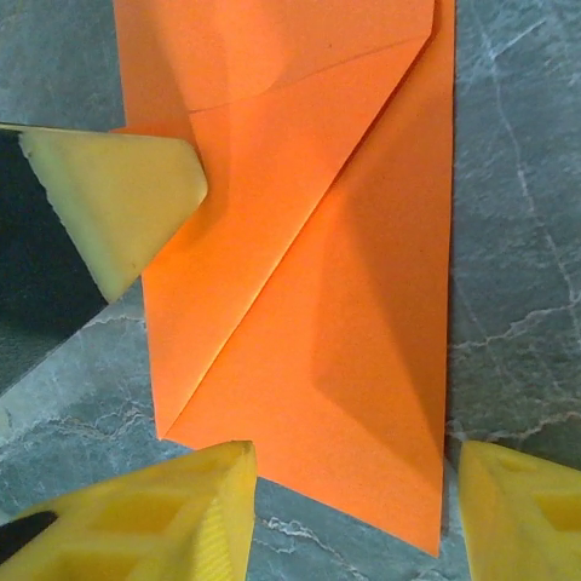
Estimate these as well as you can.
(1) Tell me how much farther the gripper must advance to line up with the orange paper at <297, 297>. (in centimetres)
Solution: 3.0 centimetres.
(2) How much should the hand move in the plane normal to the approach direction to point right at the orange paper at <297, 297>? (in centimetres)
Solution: Left 1.4 centimetres / up 2.2 centimetres.
